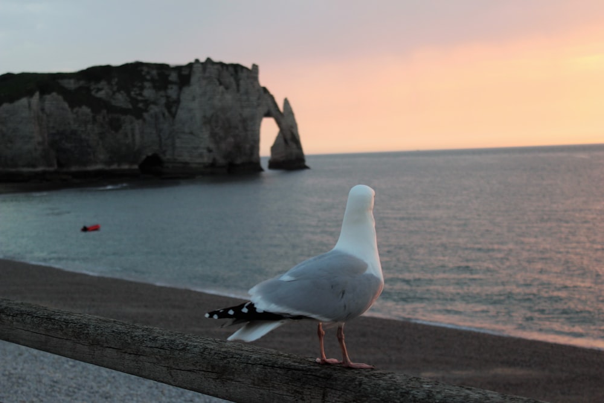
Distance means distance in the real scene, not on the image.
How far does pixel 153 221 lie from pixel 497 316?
23.6 m

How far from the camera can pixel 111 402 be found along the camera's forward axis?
15.4 feet

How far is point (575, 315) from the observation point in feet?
37.9

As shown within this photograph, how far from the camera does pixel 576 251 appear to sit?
65.5ft

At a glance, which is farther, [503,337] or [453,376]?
[503,337]

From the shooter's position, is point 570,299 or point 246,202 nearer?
point 570,299

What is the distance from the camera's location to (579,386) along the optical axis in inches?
288

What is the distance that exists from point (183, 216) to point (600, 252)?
2375 centimetres

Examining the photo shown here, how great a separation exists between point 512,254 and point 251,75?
5194 centimetres

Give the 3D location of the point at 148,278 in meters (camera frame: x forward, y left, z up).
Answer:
(16.03, 4.83, -2.43)

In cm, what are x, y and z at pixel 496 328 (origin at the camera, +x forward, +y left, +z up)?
(1063, -406, -266)

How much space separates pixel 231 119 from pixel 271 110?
7345 millimetres

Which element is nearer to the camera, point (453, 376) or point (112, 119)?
point (453, 376)

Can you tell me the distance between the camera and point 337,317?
6.11ft

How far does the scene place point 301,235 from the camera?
2534cm

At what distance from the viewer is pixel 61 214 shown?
3334 centimetres

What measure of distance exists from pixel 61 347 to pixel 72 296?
10.5 meters

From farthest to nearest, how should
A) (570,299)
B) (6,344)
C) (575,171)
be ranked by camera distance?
(575,171) → (570,299) → (6,344)

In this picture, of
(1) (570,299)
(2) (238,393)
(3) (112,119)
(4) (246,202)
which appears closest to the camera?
(2) (238,393)

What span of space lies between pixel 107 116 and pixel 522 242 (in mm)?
52943

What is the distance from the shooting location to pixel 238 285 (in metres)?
15.1

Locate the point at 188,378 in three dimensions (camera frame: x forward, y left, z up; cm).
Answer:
(185, 41, -64)

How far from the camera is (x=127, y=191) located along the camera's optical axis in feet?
169
